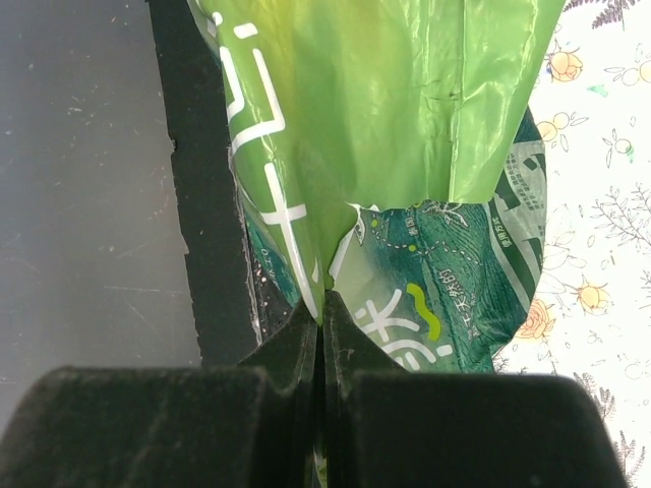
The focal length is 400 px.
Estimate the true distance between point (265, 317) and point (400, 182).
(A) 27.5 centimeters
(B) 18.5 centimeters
B
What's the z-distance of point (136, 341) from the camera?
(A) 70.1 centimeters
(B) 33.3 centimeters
B
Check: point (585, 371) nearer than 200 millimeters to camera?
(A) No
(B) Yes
A
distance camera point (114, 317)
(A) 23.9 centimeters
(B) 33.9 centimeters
B
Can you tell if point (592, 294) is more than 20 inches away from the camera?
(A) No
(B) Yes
A
